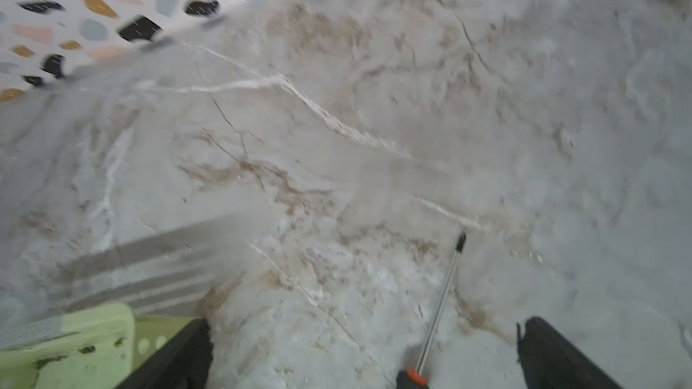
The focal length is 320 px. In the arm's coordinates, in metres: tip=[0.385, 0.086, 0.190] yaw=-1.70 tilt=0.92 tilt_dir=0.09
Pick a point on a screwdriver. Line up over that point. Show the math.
Screwdriver: at (432, 325)
Spot straight below the gripper: (423, 315)
Offset right in the image ~ 0.006 m
Offset up in the image ~ -0.007 m
Image right, in the arm's axes = (cos(yaw), sin(yaw)) = (cos(-1.70), sin(-1.70)) = (-0.129, -0.992)
Image up, in the arm's axes = (-sin(yaw), cos(yaw)) = (0.992, -0.129)
Move = offset right * image right + offset up * image up = 0.006 * (-0.129, -0.992) + (-0.007) * (0.992, -0.129) = (-0.008, -0.005) m
New position = tip + move = (0.385, 0.086) + (-0.008, -0.005) = (0.377, 0.081) m
Length of the move = sqrt((-0.008)**2 + (-0.005)**2) = 0.009 m
Lined up to begin with (within 0.02 m)? 0.009 < 0.02, so yes
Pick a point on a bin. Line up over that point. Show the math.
Bin: at (15, 368)
Spot straight below the gripper: (423, 315)
Offset right in the image ~ -0.378 m
Offset up in the image ~ -0.041 m
Image right, in the arm's axes = (cos(yaw), sin(yaw)) = (cos(-1.70), sin(-1.70)) = (-0.129, -0.992)
Image up, in the arm's axes = (-sin(yaw), cos(yaw)) = (0.992, -0.129)
Move = offset right * image right + offset up * image up = -0.378 * (-0.129, -0.992) + (-0.041) * (0.992, -0.129) = (0.008, 0.380) m
New position = tip + move = (0.385, 0.086) + (0.008, 0.380) = (0.393, 0.466) m
Length of the move = sqrt(0.008**2 + 0.380**2) = 0.380 m
Lined up to begin with (within 0.02 m)? 0.380 >= 0.02, so no
